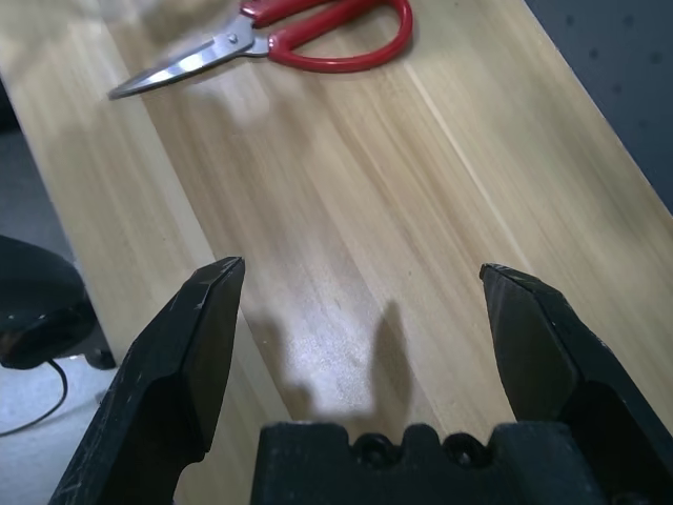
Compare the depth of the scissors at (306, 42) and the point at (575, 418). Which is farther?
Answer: Farther: the scissors at (306, 42)
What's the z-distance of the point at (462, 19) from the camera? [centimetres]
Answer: The depth is 24.3 cm.
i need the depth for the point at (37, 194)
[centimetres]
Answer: That's 71.7 cm.
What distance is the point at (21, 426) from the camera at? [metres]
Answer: Estimated at 0.611 m.
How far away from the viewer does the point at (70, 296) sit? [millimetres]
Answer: 374 mm or so.
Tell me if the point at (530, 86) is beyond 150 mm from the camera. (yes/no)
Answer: Yes
